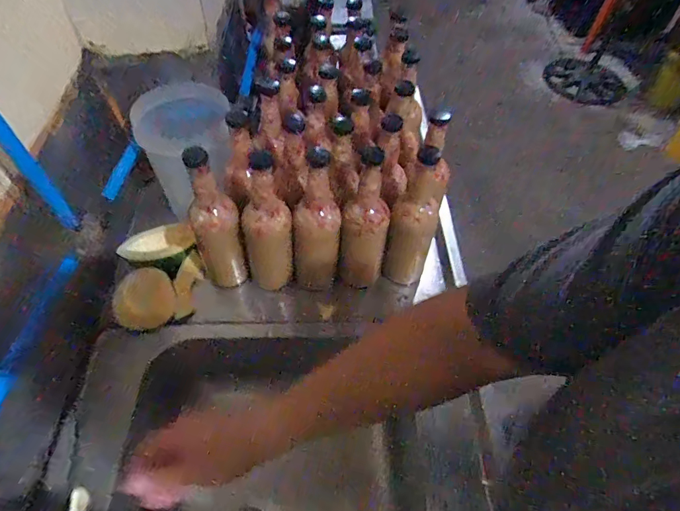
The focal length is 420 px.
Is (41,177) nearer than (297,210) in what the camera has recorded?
Yes

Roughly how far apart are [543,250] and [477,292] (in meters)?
0.173

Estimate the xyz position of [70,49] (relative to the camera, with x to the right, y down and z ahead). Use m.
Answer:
(-0.457, -0.349, 0.707)

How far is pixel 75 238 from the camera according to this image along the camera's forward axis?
615 millimetres

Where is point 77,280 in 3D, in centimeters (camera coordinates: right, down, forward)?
(-38.7, 3.8, 61.6)

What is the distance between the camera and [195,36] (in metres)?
0.726

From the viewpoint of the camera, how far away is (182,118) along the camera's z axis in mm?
734

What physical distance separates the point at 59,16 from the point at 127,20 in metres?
0.100

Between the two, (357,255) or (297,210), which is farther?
(357,255)

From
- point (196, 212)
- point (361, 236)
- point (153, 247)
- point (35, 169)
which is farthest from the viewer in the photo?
point (153, 247)

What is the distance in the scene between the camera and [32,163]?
0.494m

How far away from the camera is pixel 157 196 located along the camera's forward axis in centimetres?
76.9

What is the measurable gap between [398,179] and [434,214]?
0.291ft

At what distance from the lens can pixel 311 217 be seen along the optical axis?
654 mm

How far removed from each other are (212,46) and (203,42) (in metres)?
0.016

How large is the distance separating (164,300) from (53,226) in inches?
7.93

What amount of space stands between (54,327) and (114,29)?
51.7cm

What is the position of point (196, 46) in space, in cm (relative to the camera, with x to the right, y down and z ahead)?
(-25.5, -37.2, 74.2)

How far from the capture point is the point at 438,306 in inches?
31.34

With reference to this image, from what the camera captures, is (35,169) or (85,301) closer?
(35,169)

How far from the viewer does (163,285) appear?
0.716 metres

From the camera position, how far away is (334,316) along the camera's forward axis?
0.774 metres

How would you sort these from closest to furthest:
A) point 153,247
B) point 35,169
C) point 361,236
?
1. point 35,169
2. point 361,236
3. point 153,247
